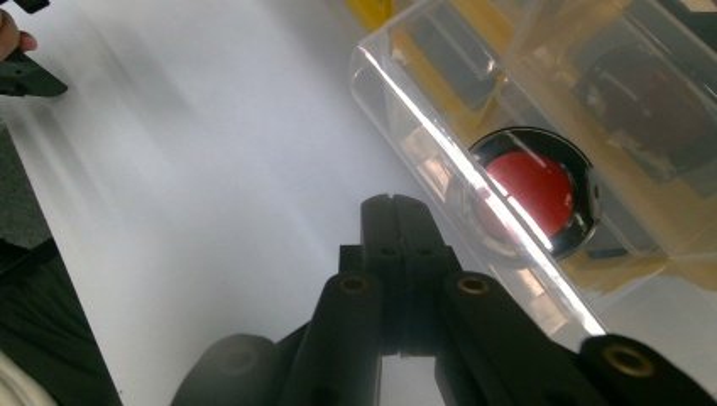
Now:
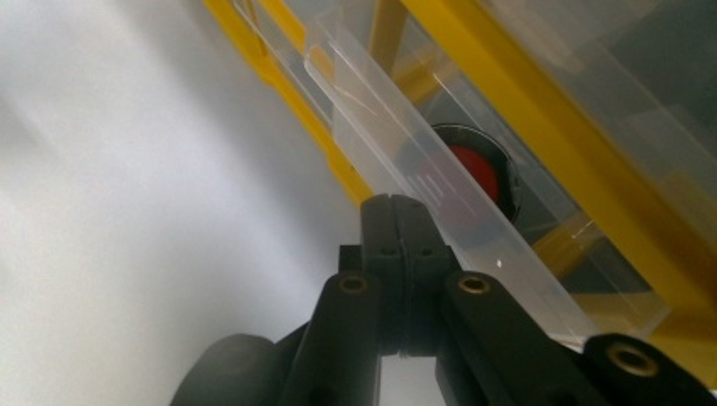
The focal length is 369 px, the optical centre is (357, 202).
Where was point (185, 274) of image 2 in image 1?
[310, 227]
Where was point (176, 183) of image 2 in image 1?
[301, 142]
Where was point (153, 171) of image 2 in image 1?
[280, 131]
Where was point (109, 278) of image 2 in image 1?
[242, 227]
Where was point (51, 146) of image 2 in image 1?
[193, 108]
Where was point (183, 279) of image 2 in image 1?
[308, 232]
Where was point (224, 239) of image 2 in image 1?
[345, 195]
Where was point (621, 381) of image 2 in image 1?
on the gripper
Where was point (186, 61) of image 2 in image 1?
[309, 28]
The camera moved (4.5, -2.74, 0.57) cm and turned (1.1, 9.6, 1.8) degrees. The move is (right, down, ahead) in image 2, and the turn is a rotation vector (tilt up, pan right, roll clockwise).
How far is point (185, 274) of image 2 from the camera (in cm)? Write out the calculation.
Same point in image 1: (310, 227)
Lens distortion: small
Without the rotation = (310, 227) rotated by (-1.1, -9.6, -1.8) degrees = (246, 238)
Disparity in x = 246 - 185 = 61 px
Pixels from centre = 246 - 357 = -111 px
Depth = (focal length × move right - pixels from centre × move ahead) / disparity = (369 × 4.5 - (-111) × 0.57) / 61 = (1660.5 - (-63.27)) / 61 = 1723.77 / 61 = 28.3 cm
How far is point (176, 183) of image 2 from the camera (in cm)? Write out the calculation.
Same point in image 1: (301, 142)
Lens distortion: small
Without the rotation = (301, 142) rotated by (-1.1, -9.6, -1.8) degrees = (234, 150)
Disparity in x = 234 - 176 = 58 px
Pixels from centre = 234 - 357 = -123 px
Depth = (focal length × move right - pixels from centre × move ahead) / disparity = (369 × 4.5 - (-123) × 0.57) / 58 = (1660.5 - (-70.11)) / 58 = 1730.61 / 58 = 29.8 cm
